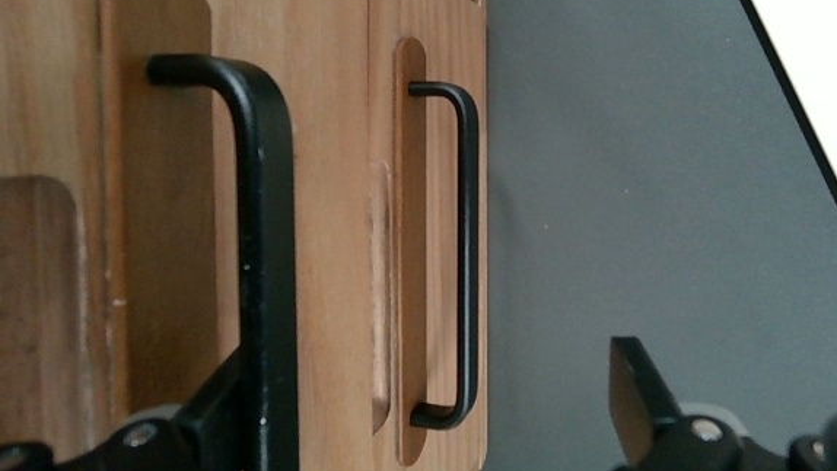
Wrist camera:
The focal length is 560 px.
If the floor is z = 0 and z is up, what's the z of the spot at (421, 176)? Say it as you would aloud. Twelve centimetres
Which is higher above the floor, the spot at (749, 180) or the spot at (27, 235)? The spot at (27, 235)
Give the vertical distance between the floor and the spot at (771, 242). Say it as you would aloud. Zero centimetres
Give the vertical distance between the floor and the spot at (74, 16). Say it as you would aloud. Twenty-nine centimetres
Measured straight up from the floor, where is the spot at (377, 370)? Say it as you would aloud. Sixteen centimetres
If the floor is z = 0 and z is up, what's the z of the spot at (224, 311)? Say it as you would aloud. Twenty-six centimetres
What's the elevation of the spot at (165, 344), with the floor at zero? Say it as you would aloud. Twenty-eight centimetres
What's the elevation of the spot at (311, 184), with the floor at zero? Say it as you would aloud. Twenty-one centimetres
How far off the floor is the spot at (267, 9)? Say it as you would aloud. Twenty-three centimetres
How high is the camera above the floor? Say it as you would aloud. Thirty-eight centimetres
